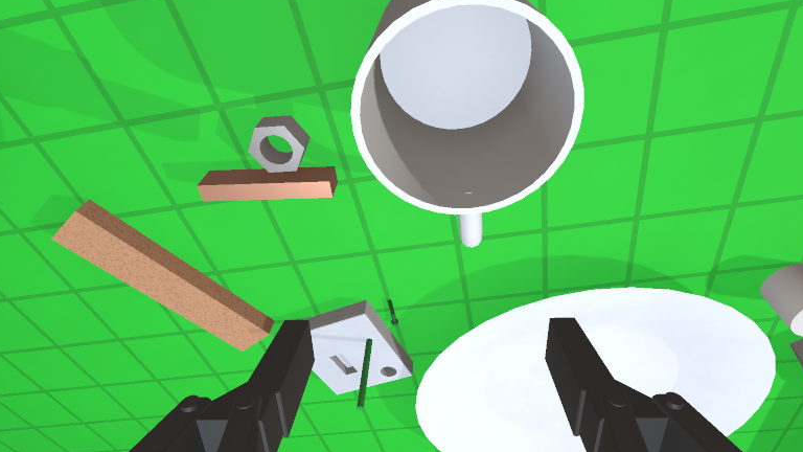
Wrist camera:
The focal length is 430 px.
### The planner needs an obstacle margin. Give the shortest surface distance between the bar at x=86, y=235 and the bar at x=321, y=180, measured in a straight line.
Approximately 6.7 centimeters.

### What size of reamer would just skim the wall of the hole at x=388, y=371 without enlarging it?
Approximately 1.3 centimeters.

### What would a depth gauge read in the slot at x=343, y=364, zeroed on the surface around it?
Approximately 0.6 centimeters.

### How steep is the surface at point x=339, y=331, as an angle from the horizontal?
Approximately 0°.

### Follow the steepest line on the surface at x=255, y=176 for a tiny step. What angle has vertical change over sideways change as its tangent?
Approximately 90°.

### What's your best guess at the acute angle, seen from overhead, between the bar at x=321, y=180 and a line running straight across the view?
Approximately 4°.

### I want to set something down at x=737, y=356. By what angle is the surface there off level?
Approximately 21°.

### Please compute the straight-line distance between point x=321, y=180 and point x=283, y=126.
Approximately 3.4 centimeters.

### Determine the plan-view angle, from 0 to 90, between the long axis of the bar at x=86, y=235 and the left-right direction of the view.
Approximately 49°.

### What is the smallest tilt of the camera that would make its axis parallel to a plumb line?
Approximately 37°.

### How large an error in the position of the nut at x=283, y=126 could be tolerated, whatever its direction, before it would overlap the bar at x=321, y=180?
Approximately 0.5 centimeters.

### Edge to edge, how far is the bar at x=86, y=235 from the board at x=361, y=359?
Approximately 0.9 centimeters.

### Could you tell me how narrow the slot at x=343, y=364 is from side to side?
Approximately 1.1 centimeters.

